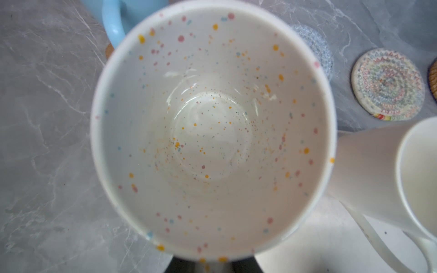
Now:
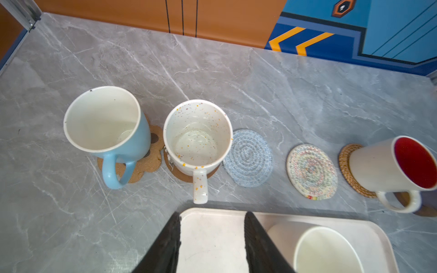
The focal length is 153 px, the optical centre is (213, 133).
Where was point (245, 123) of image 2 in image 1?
[297, 17]
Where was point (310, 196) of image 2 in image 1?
[381, 115]
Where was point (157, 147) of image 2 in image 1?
hidden
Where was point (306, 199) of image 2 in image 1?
[375, 119]
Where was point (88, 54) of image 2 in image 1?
out of view
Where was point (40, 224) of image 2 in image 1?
[51, 121]
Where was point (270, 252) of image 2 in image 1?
on the gripper
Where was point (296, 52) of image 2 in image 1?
out of view
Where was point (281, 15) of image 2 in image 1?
out of view
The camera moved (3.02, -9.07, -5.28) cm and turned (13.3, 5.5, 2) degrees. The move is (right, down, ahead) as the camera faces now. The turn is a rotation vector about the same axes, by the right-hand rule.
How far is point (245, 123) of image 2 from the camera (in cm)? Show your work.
In image 1: (297, 17)
Lens distortion: small, but non-square pixels can throw off triangulation
Depth by eye ≈ 33.4 cm
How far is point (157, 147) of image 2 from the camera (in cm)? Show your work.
In image 1: hidden, so can't triangulate
Depth by eye ≈ 28.2 cm
